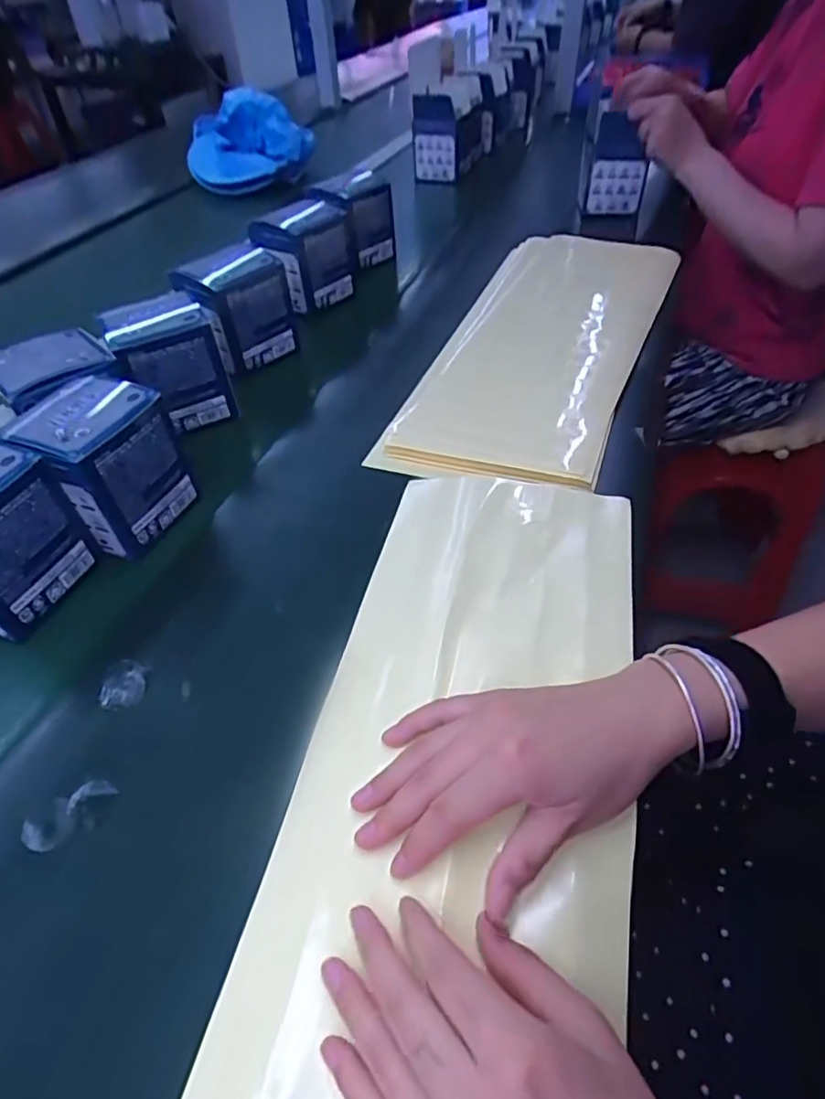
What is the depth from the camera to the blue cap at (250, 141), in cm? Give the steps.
Opposite edges: (189, 145), (313, 145)
Real size parallel to the image plane: about 21.6 cm
Apparent size = 313 - 189 = 124 px
Focal length: about 580 px
Distance = focal length * real size / apparent size = 580 * 21.6 / 124 = 101.0 cm
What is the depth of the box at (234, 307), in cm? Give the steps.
Opposite edges: (216, 251), (262, 368)
Real size parallel to the image plane: about 12.5 cm
Apparent size = sqrt((262 - 216)^2 + (368 - 251)^2) = 126 px
Distance = focal length * real size / apparent size = 580 * 12.5 / 126 = 57.5 cm
